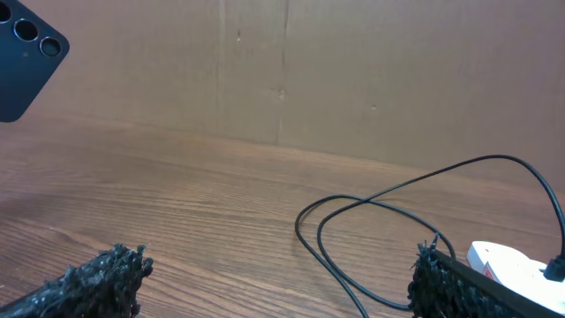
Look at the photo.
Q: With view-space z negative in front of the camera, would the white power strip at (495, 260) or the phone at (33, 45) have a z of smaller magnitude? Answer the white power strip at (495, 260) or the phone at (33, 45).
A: the phone
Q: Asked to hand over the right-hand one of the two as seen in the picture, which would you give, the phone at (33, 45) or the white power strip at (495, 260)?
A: the white power strip
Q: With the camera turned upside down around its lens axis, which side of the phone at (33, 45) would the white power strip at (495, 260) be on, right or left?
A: left
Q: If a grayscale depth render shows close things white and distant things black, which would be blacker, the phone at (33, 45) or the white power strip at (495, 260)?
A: the white power strip
